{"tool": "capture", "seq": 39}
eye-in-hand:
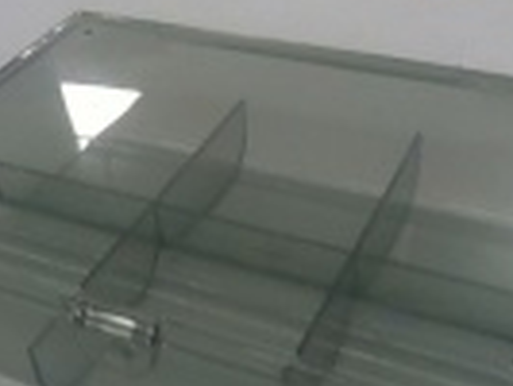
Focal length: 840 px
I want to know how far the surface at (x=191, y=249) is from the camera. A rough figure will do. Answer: 26 centimetres.
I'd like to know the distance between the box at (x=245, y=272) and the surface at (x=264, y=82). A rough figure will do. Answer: 6 centimetres.
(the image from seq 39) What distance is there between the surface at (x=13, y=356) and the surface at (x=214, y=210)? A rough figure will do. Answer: 8 centimetres.
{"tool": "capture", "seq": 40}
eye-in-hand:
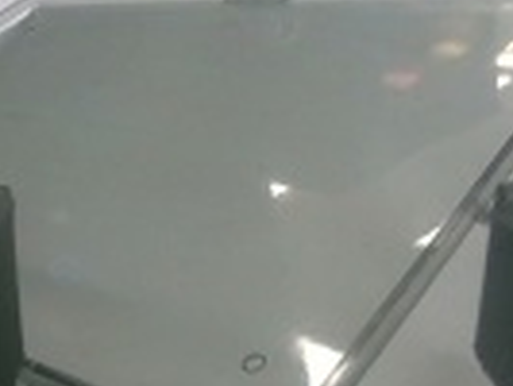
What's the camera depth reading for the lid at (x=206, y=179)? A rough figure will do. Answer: 17 centimetres.
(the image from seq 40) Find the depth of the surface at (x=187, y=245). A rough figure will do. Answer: 15 centimetres.
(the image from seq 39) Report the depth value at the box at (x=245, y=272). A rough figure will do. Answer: 25 centimetres.
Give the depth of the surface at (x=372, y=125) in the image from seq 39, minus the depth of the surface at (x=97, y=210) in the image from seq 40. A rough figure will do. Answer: 9 centimetres.
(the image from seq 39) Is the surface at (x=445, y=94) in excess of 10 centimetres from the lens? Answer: Yes.
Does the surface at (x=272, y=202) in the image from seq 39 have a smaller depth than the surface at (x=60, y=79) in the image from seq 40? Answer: No.
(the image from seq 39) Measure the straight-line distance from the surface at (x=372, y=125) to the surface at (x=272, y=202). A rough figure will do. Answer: 4 centimetres.
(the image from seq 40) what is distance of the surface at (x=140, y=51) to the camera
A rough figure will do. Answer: 22 centimetres.
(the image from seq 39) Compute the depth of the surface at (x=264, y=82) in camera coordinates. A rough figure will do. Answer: 27 centimetres.
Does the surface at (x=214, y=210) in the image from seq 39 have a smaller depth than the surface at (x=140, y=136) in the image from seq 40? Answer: No.
